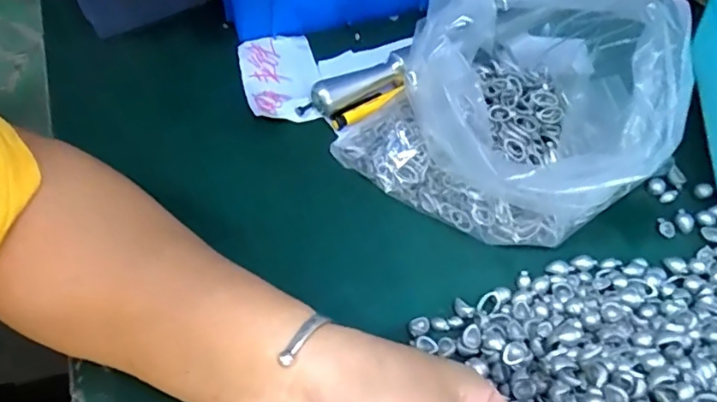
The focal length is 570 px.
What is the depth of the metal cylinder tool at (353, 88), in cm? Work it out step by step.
Opposite edges: (309, 105), (404, 68)
Actual size parallel to the image plane ≈ 6.7 cm
Size in pixels = √((404 - 309)² + (105 - 68)²) = 102 px
Depth = focal length × actual size / size in pixels = 570 × 6.7 / 102 = 37.4 cm
